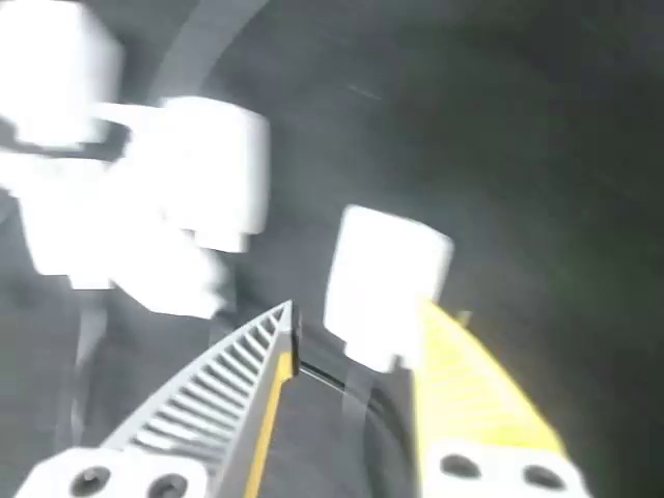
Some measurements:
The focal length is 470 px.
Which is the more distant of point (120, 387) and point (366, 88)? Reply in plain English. Point (120, 387) lies farther out.
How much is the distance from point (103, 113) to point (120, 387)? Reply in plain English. Just about 12.7 cm.
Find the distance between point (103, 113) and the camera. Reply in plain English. I'd estimate 19.9 cm.
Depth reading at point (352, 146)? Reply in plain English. Maybe 19.6 cm.
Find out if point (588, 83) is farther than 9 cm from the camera yes
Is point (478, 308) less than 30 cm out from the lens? yes
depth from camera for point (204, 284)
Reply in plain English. About 19.5 cm from the camera.
